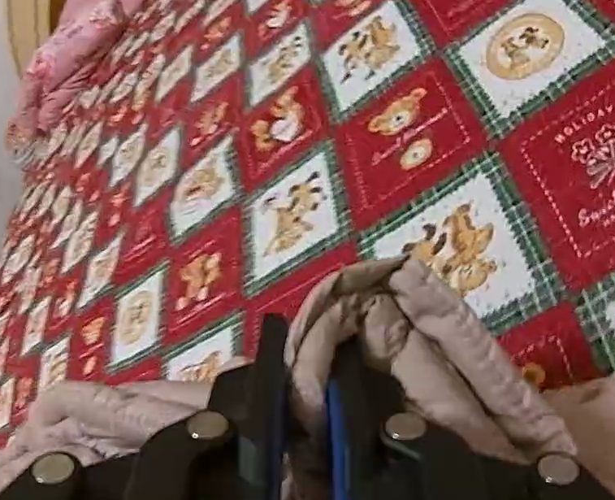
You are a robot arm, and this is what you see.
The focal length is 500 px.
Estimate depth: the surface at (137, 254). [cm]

46.7 centimetres.

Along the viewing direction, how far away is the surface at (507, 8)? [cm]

27.0 centimetres.

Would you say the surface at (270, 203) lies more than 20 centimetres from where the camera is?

Yes.

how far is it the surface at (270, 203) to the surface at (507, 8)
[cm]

21.3 centimetres.

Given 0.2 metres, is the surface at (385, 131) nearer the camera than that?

No.

